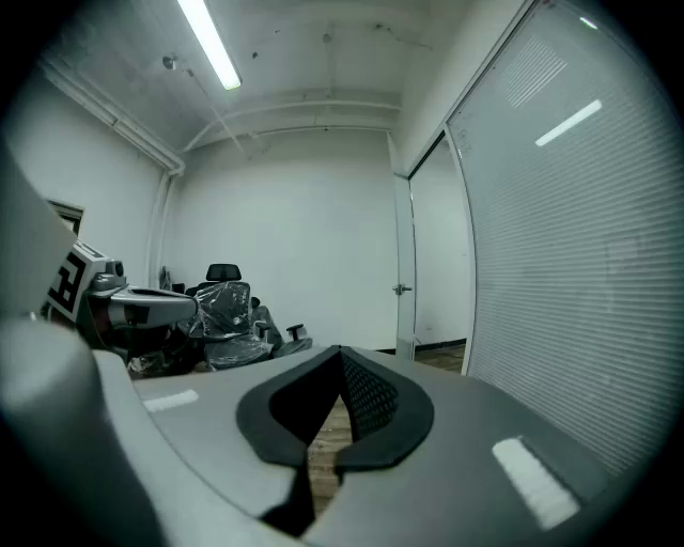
> Looking at this photo, is the spot at pixel (x=304, y=168) or the spot at pixel (x=413, y=161) farther from where the picture was taken?
the spot at pixel (x=304, y=168)
> Taking 0.6 meters as the threshold, is the spot at pixel (x=231, y=279) beyond it from the camera?
yes
> How much is the distance from the spot at pixel (x=231, y=279) to the spot at pixel (x=360, y=233)?
1.48 meters
> the depth at the spot at pixel (x=266, y=177)?
1.89 meters
> the camera and the spot at pixel (x=426, y=322) less than 1 meter apart?
no
